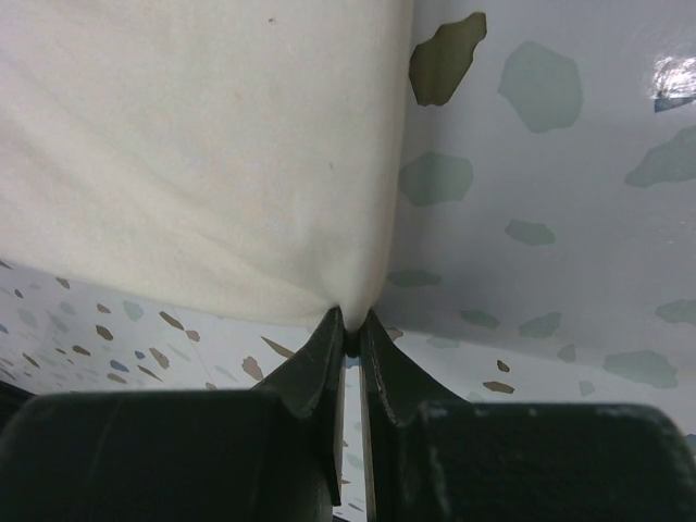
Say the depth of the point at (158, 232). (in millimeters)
I'd say 146mm.
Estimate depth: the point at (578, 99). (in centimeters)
I'd estimate 8.2cm.
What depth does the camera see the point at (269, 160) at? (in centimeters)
Around 11.3cm.
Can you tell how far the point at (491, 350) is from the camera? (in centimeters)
It's about 14.0cm away.
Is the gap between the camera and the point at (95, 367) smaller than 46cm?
Yes.
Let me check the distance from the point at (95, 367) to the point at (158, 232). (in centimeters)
approx 21.5cm
